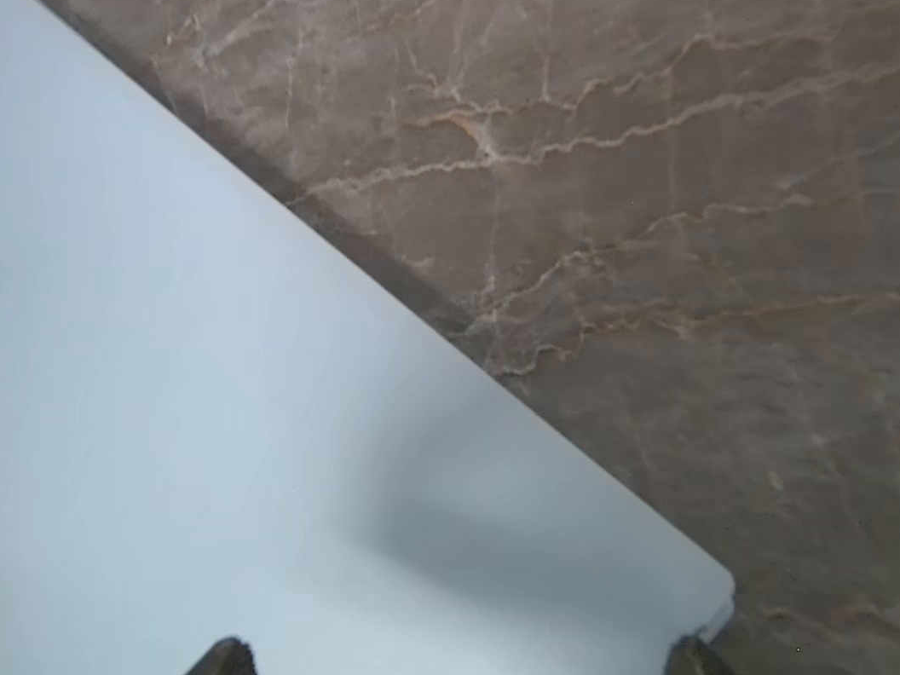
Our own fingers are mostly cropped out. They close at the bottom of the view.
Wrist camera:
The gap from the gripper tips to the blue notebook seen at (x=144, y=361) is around 4in.
